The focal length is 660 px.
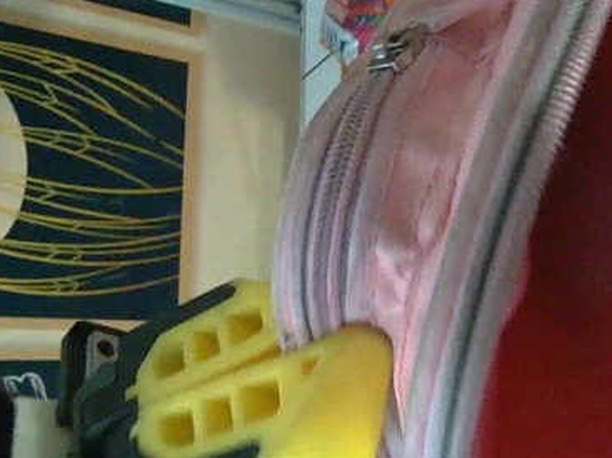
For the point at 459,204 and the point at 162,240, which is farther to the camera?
the point at 162,240

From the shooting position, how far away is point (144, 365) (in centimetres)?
18.0

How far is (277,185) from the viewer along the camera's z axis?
0.83m

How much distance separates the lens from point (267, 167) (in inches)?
32.68

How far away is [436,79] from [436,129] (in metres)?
0.01

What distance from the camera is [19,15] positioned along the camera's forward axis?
2.449 ft

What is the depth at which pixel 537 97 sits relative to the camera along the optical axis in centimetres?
10.3

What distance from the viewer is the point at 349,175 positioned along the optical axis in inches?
5.26

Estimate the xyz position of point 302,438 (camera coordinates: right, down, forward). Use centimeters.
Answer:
(-0.1, 4.7, 14.5)

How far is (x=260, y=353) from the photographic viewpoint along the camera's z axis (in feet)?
0.53

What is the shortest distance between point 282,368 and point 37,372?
61.6 cm

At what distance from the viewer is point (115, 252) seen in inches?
29.44

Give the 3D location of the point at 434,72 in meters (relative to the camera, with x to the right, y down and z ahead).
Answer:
(0.026, -0.031, 0.134)

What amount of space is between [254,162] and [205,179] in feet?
0.21

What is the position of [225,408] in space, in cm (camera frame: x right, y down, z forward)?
(-2.0, 4.4, 16.2)

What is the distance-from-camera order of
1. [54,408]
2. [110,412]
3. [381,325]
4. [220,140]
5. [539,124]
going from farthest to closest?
[220,140]
[54,408]
[110,412]
[381,325]
[539,124]

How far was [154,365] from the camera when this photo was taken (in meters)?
0.18

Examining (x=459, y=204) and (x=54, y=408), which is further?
(x=54, y=408)

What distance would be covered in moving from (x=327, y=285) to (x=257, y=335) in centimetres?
3.3

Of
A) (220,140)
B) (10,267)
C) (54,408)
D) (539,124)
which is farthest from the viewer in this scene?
(220,140)

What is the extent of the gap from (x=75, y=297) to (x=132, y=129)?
0.20m

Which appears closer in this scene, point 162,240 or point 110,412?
point 110,412
